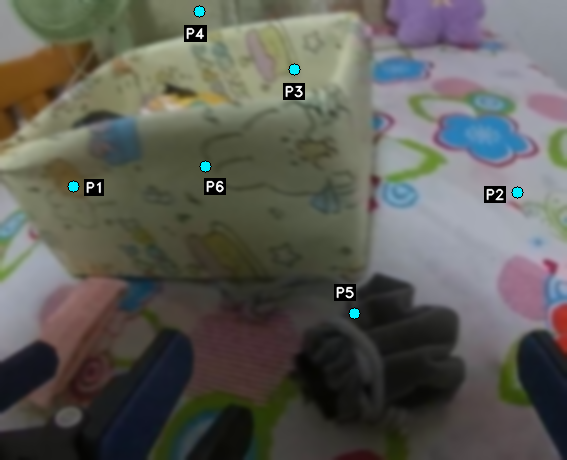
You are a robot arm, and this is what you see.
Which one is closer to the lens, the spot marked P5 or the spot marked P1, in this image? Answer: The spot marked P5
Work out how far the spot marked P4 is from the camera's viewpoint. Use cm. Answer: ~59.5 cm
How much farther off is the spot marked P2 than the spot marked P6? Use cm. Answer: ~5.7 cm
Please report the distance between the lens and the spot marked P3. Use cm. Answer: ~26.0 cm
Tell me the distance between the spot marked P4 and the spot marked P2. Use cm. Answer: ~60.1 cm
